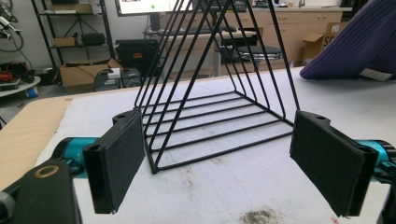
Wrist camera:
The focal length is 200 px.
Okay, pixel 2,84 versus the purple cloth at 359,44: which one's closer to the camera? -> The purple cloth at 359,44 is the nearer one.
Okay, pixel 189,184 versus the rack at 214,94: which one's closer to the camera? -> Pixel 189,184 is the nearer one.
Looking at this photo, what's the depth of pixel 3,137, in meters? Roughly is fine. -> It's about 0.29m away.
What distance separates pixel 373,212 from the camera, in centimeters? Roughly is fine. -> Pixel 373,212 sits about 16cm away.
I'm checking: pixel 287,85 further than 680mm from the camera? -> No
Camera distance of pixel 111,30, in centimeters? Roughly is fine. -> Estimated at 281cm.
